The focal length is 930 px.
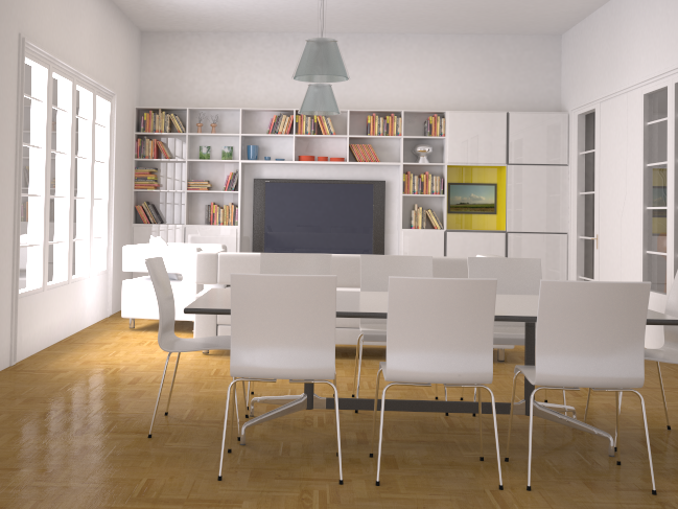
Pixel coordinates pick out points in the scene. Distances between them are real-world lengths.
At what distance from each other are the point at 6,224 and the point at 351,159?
5743 millimetres

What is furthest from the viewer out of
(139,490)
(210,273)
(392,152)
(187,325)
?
(392,152)

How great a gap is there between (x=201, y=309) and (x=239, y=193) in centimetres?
699

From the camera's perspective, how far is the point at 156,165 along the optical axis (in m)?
11.7

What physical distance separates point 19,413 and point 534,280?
3.31 metres

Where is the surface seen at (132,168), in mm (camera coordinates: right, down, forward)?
(-2566, -1058, 11305)

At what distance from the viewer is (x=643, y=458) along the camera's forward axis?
487cm

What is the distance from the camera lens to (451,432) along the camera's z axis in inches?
208

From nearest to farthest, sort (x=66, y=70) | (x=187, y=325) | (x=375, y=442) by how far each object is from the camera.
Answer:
(x=375, y=442), (x=66, y=70), (x=187, y=325)

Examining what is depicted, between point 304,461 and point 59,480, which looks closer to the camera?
point 59,480

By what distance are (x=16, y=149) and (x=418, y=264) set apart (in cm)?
315

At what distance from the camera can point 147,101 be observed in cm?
1171

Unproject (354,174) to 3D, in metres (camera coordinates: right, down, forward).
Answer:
(0.20, -1.02, 11.73)

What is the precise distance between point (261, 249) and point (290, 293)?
24.9ft

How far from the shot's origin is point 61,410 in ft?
18.0

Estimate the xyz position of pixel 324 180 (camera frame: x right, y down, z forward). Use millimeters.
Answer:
(-186, -935, 11649)

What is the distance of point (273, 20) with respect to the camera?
35.9 ft

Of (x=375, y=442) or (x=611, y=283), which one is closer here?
(x=611, y=283)

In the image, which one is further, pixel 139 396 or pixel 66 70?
pixel 66 70

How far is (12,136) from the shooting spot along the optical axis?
6735 mm

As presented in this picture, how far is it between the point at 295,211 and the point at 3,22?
5.65m

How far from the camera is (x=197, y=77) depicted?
11707 millimetres

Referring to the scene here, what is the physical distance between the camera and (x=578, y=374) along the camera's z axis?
4212 mm
